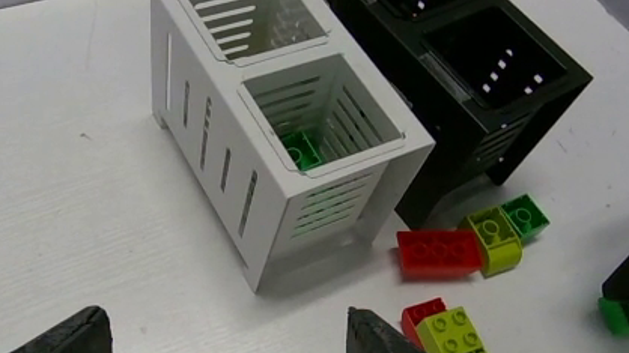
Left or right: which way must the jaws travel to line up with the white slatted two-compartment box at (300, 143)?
Right
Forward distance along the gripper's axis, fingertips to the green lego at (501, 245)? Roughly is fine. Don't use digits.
Twenty-two centimetres
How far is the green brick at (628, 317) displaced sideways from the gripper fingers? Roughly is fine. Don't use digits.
Right twenty-nine centimetres
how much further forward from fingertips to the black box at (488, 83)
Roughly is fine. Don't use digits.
Thirty-two centimetres
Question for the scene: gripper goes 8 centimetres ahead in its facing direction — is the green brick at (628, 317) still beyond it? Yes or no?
Yes
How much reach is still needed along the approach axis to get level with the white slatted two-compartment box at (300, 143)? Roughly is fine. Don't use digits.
Twenty-six centimetres
